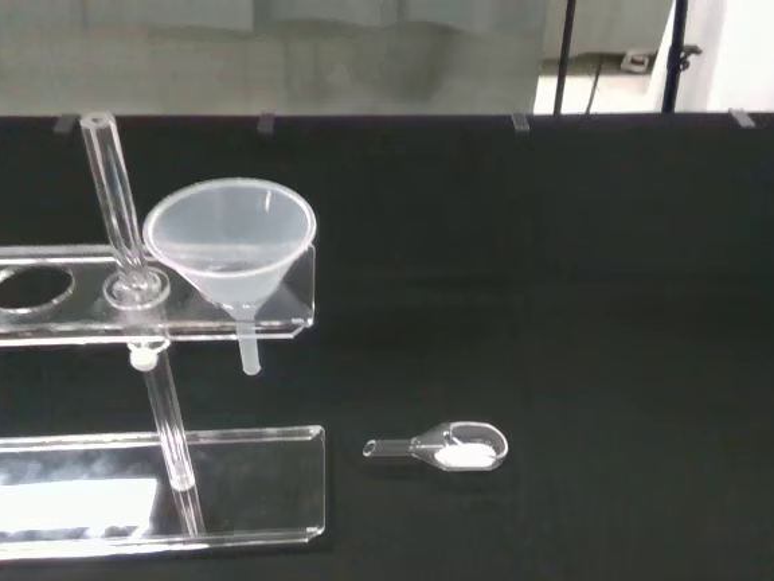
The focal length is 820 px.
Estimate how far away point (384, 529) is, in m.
0.56
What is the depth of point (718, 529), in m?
0.57
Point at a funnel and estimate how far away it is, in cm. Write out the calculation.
Position in the image: (231, 234)
Edge pixels: (201, 293), (309, 208)
Size in the image = sqrt((309 - 201)**2 + (293 - 208)**2) = 137 px
Actual size ~ 7.5 cm
Distance from the camera = focal length * actual size / size in the image = 820 * 7.5 / 137 = 44.9 cm
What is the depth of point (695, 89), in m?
1.34
